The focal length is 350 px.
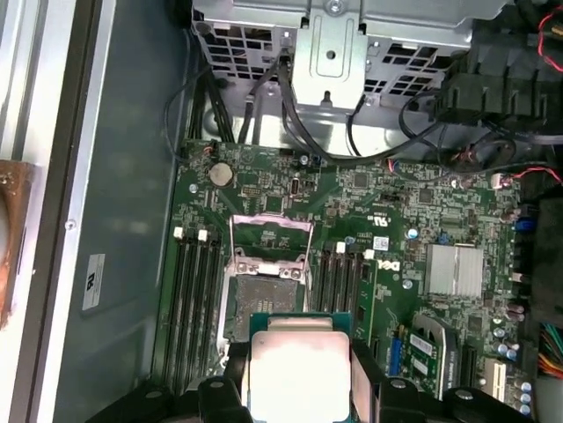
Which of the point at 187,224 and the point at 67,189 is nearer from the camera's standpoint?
the point at 67,189

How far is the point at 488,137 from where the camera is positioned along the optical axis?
0.29m

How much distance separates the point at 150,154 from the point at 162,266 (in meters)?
0.10

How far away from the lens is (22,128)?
334mm

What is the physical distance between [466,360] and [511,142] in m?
0.19

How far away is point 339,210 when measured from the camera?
307 mm

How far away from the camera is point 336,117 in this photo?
327 mm

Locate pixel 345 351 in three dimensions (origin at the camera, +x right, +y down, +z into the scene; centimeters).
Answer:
(2.8, 5.7, 14.7)

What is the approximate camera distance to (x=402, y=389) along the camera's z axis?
10.5cm

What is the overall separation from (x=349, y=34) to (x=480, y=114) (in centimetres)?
10.6

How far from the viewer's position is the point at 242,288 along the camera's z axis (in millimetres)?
298

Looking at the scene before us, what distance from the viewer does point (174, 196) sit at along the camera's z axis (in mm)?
308

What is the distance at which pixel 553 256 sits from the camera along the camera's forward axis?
25.8 cm

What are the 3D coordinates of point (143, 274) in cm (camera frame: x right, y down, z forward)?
(-10.3, 4.5, 26.4)

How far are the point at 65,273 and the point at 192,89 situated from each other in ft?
0.74

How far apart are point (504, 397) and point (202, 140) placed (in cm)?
34.2

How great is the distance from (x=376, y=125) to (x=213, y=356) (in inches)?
9.96

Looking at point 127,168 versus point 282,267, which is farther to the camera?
point 282,267

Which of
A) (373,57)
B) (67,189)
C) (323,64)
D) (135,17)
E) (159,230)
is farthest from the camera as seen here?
(159,230)

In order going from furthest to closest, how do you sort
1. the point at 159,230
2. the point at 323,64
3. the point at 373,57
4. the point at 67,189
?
the point at 159,230 → the point at 373,57 → the point at 323,64 → the point at 67,189

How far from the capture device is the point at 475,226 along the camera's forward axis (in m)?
0.30

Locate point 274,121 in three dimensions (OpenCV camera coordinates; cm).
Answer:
(-0.4, -8.8, 32.7)

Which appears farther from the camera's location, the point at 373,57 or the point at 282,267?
the point at 282,267
